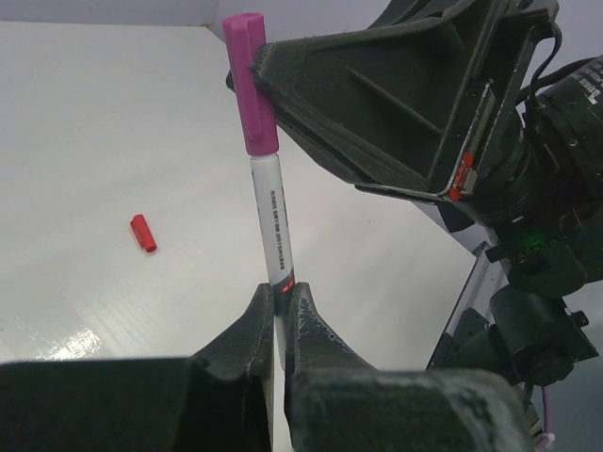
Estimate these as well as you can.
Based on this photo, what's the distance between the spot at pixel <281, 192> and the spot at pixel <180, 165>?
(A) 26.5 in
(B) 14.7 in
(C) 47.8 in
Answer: (B) 14.7 in
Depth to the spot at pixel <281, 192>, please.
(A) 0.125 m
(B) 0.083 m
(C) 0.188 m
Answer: (A) 0.125 m
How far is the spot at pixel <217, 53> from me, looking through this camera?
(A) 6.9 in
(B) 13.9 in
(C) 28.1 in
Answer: (C) 28.1 in
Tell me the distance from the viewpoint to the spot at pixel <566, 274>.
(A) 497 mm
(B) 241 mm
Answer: (B) 241 mm
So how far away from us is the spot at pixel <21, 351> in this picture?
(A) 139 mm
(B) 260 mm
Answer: (B) 260 mm
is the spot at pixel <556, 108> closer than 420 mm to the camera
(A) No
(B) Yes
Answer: (B) Yes
